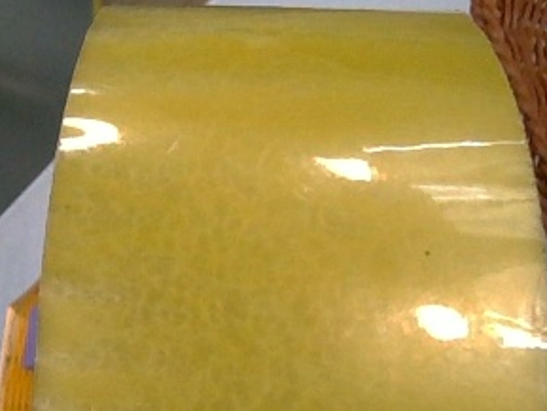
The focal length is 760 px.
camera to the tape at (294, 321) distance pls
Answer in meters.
The tape at (294, 321) sits about 0.069 meters away.

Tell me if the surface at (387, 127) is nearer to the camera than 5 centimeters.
No.

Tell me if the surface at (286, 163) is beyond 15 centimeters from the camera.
No.

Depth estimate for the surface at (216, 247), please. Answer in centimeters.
Its depth is about 7.0 centimeters.

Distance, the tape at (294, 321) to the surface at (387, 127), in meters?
~0.022 meters

